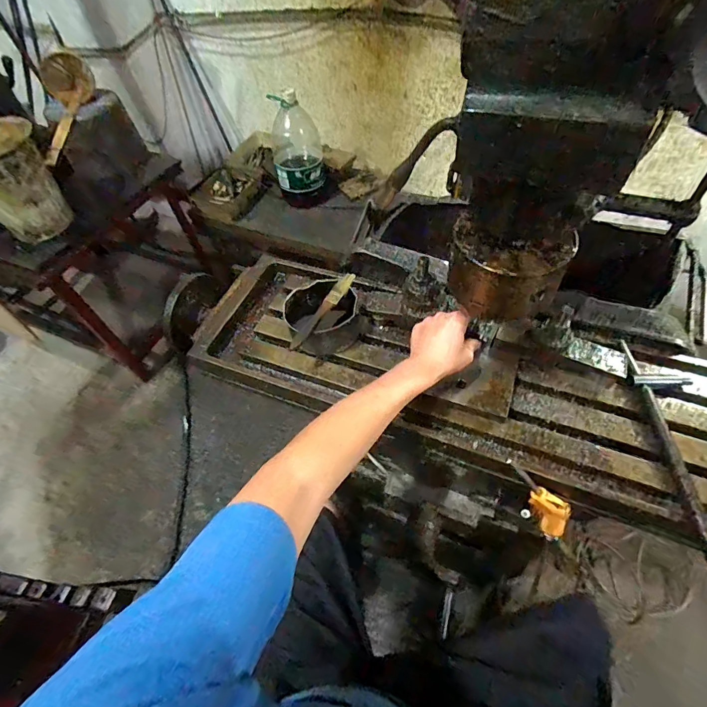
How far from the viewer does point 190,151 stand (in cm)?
205.6

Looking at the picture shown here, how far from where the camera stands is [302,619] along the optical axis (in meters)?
0.592

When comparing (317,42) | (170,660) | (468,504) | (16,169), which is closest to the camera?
(170,660)

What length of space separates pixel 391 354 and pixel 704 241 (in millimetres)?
1536

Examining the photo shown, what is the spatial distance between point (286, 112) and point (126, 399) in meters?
1.301

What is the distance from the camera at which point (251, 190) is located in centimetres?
159.4

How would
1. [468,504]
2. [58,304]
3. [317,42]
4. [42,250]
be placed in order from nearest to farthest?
[468,504] → [42,250] → [317,42] → [58,304]

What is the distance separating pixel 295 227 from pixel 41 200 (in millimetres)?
804

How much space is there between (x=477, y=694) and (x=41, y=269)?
162.4 cm

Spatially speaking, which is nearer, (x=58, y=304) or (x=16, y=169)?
(x=16, y=169)

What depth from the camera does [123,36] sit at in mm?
1657

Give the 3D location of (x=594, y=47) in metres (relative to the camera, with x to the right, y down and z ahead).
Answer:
(0.143, -0.182, 0.236)

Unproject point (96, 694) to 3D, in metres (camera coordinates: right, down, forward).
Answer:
(-0.115, 0.153, 0.179)

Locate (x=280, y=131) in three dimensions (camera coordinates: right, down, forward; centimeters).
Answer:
(-25.0, -76.6, 137.1)

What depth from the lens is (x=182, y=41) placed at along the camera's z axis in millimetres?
1701

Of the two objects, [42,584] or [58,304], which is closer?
[42,584]

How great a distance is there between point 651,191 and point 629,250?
939 mm

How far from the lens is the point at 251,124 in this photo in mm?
1875

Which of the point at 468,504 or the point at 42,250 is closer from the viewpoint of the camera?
the point at 468,504

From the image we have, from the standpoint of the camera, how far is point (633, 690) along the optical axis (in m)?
1.059

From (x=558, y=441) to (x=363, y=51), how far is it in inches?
61.34

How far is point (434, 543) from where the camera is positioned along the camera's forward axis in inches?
24.20

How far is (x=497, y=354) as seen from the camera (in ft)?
1.810
